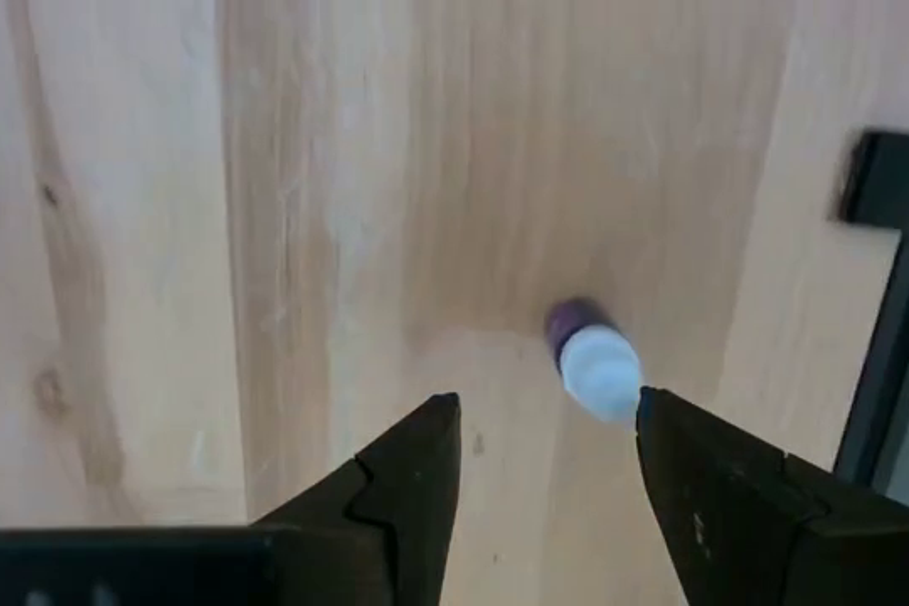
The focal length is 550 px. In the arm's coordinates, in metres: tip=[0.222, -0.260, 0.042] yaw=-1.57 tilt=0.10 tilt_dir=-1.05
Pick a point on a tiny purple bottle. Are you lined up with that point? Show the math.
Tiny purple bottle: at (593, 357)
Where the gripper would land: (516, 323)
Error right in the picture ≈ 0.013 m
Error up in the picture ≈ 0.003 m
Picture right, in the arm's axes = (cos(yaw), sin(yaw)) = (cos(-1.57), sin(-1.57)) = (0.001, -1.000)
Picture up, in the arm's axes = (-sin(yaw), cos(yaw)) = (1.000, 0.001)
Move = error right × picture right + error up × picture up = 0.013 × (0.001, -1.000) + 0.003 × (1.000, 0.001) = (0.003, -0.013) m
Goal = tip + move = (0.222, -0.260) + (0.003, -0.013) = (0.225, -0.273) m
Distance to move = √(0.003² + (-0.013)²) = 0.013 m
Lined up (within 0.02 m)? 0.013 < 0.02, so yes
